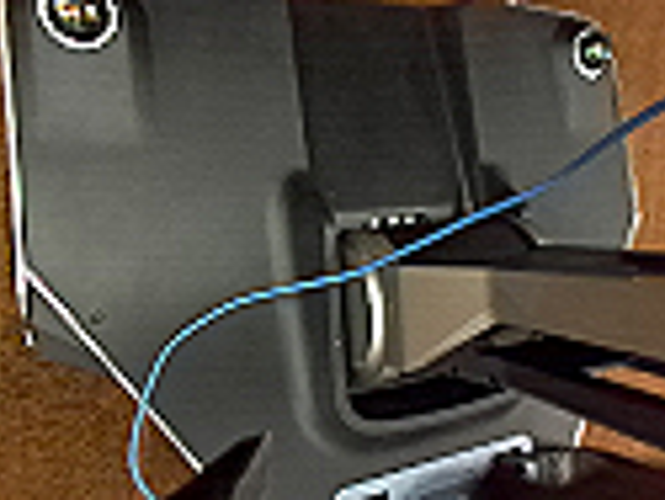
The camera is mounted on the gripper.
Point (146, 178) vs point (7, 476): is the first one farther from the camera?
no
Using depth, how far is point (492, 39) from point (146, 178)?
around 39.8cm
Where along the depth axis is point (492, 39), counting from the camera?
around 53.4cm
Using depth, how far is point (172, 428) from point (178, 327)?
around 8.1cm
